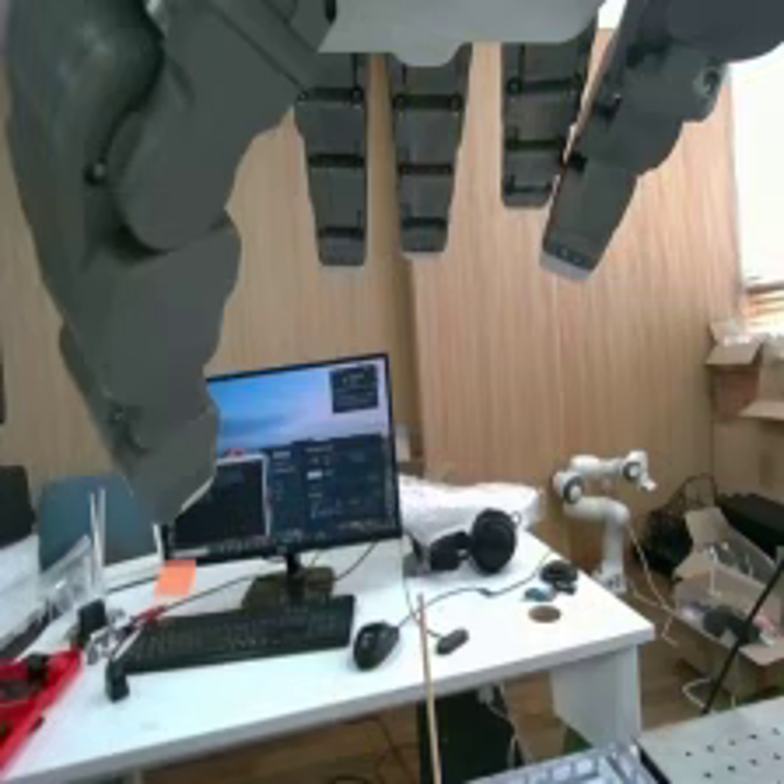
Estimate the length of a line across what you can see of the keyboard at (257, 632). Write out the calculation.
Actual size: about 43.0 cm
Edge pixels: (132, 648), (351, 621)
Size in the image = sqrt((351 - 132)^2 + (648 - 621)^2) = 221 px
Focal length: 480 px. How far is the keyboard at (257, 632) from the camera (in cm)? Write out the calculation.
Depth = focal length * actual size / size in the image = 480 * 43.0 / 221 = 93.4 cm
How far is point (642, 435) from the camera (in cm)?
291.2
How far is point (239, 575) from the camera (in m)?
1.232
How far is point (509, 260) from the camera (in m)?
2.727
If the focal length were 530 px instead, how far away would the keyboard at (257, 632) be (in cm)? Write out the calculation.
Depth = focal length * actual size / size in the image = 530 * 43.0 / 221 = 103.1 cm
